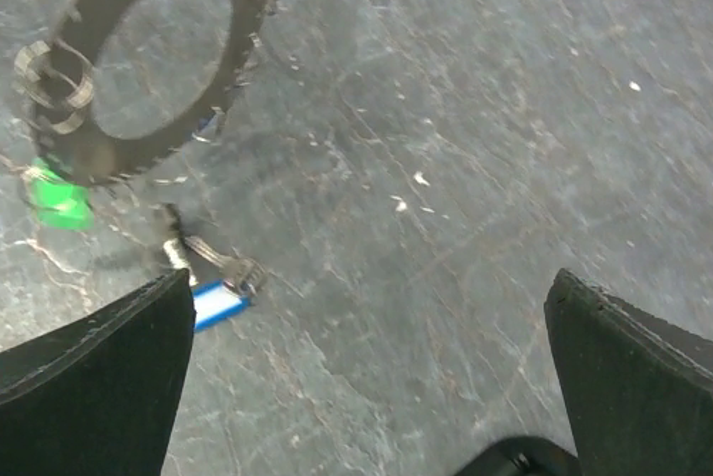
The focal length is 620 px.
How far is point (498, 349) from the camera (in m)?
0.38
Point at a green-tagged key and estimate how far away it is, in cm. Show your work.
Location: (60, 203)
Endpoints: (21, 176), (88, 224)
Apparent span = sqrt((88 - 21)^2 + (224 - 176)^2) = 82 px
Physical span: about 5.1 cm
Distance = focal length * physical span / apparent span = 620 * 5.1 / 82 = 38.6 cm
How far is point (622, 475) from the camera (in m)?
0.10
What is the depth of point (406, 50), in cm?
45.6
